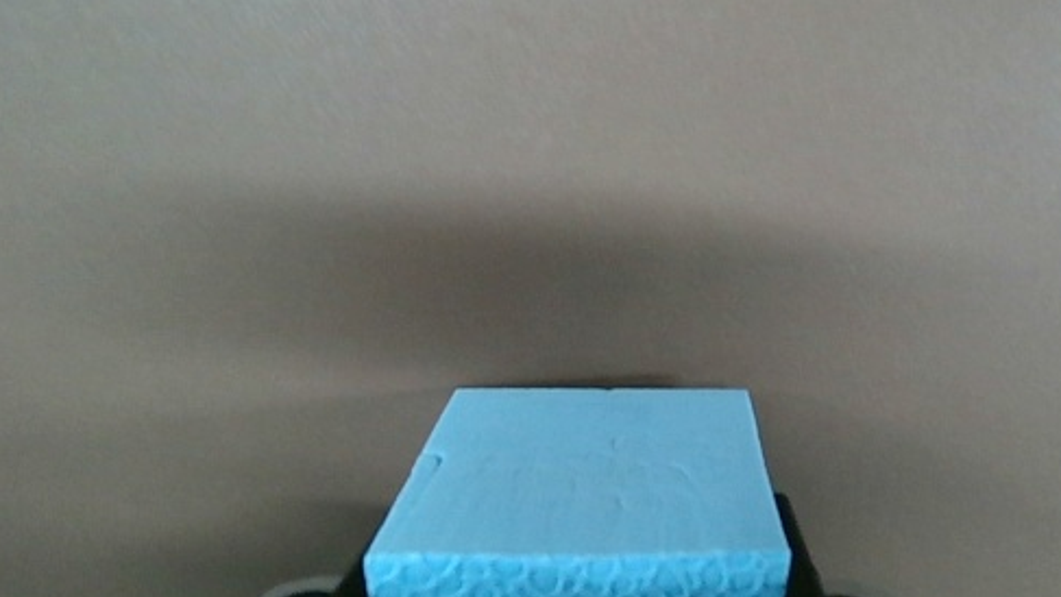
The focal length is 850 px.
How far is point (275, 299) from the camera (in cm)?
15.9
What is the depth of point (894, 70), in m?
0.17
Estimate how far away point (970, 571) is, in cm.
20.1
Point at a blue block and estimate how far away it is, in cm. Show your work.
Pixel: (580, 558)
Edge pixels: (364, 558), (789, 558)
Span in pixels = 789 − 364 = 425 px
True span ≈ 5.7 cm
Depth = focal length × true span ÷ span in pixels = 850 × 5.7 ÷ 425 = 11.4 cm
